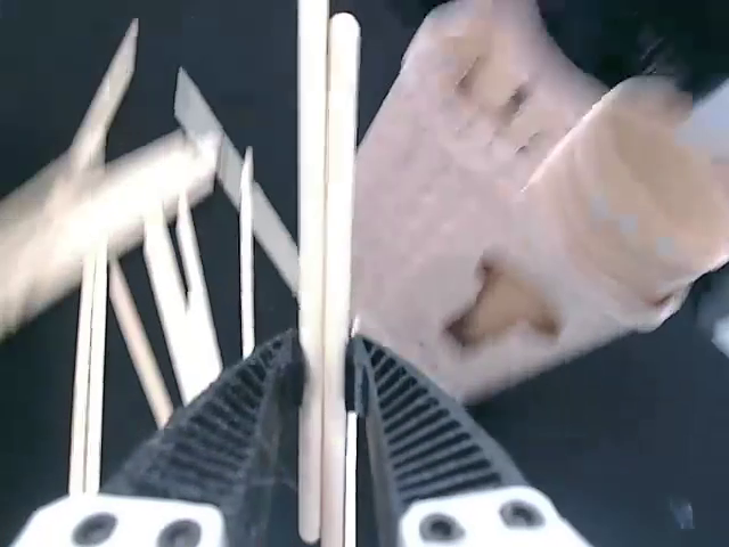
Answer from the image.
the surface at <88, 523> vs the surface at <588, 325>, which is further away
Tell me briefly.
Probably the surface at <588, 325>.

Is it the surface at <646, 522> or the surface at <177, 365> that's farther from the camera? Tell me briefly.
The surface at <646, 522> sits farther back.

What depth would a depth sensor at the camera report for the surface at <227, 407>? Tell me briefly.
Looks like 0.099 meters.

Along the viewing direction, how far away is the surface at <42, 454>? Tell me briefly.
Approximately 0.228 meters.

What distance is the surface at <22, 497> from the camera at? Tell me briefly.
I'd estimate 0.220 meters.

